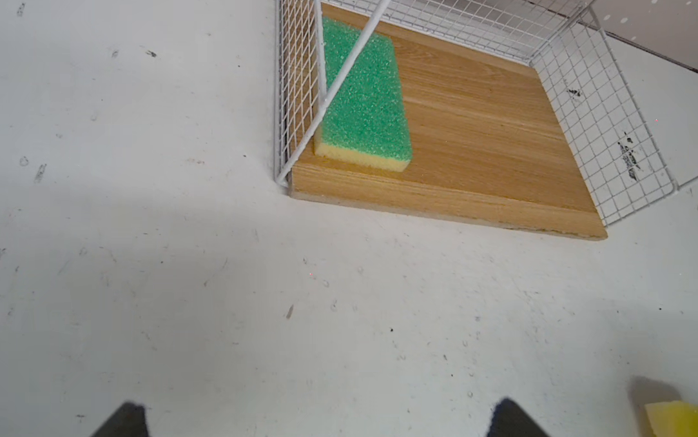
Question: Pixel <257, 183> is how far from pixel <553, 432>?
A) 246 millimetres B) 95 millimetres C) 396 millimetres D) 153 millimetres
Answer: A) 246 millimetres

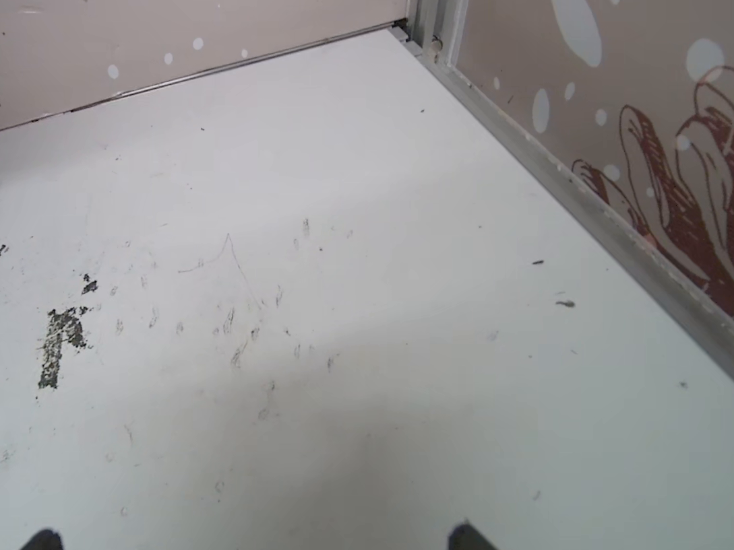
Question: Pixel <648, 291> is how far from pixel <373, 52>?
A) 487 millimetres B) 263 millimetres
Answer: B) 263 millimetres

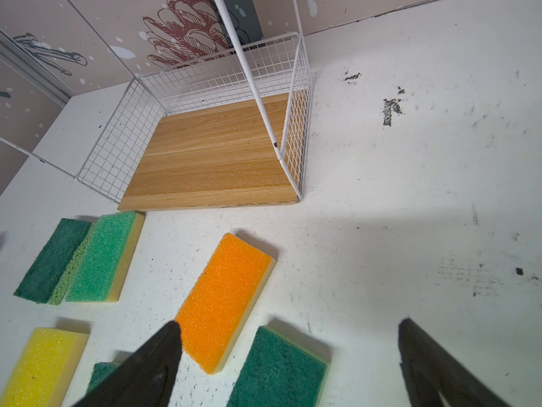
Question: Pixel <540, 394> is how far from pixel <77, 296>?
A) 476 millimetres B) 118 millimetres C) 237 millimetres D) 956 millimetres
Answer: A) 476 millimetres

